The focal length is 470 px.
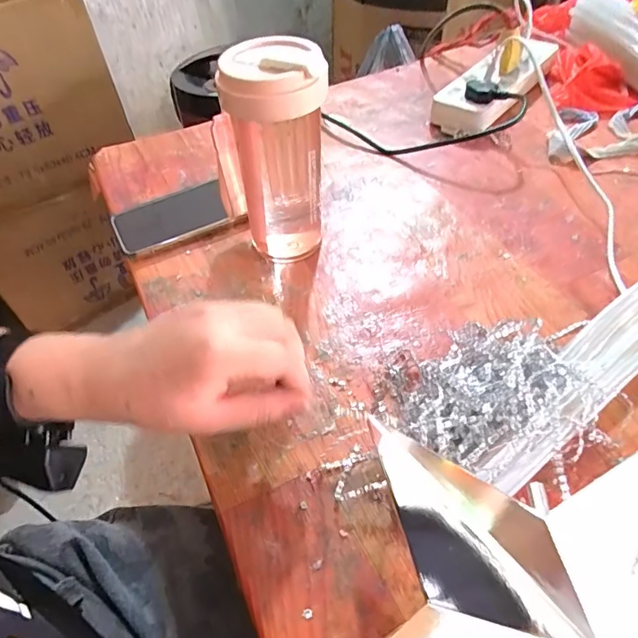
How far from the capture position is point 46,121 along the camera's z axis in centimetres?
117.5

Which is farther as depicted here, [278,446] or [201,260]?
[201,260]

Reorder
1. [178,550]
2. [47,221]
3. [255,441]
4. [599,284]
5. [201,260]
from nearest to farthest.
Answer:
[255,441] < [178,550] < [599,284] < [201,260] < [47,221]

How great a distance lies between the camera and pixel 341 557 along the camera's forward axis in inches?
11.13

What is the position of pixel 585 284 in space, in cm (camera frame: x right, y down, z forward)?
(23.3, -2.9, 42.9)

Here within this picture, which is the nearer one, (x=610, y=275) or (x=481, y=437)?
(x=481, y=437)

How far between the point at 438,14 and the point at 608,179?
1508 mm

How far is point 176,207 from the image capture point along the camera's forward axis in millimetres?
540

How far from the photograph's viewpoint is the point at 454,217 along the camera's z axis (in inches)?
19.71

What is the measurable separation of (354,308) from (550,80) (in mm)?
512

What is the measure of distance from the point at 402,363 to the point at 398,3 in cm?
181.8

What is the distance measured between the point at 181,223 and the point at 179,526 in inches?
13.07

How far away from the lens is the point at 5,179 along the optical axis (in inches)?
47.14

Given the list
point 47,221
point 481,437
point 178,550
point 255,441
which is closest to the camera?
point 481,437

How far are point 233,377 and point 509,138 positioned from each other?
1.634 ft

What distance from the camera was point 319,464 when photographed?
320mm

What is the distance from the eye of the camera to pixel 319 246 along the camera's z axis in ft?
1.572

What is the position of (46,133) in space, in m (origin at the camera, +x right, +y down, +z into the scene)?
(-0.706, -0.477, 1.184)

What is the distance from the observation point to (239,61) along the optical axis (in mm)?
365

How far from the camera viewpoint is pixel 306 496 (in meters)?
0.309

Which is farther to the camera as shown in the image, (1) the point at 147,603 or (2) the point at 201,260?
(2) the point at 201,260

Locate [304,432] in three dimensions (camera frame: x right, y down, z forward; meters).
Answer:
(-0.012, 0.084, 0.339)

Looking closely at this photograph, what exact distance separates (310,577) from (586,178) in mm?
495
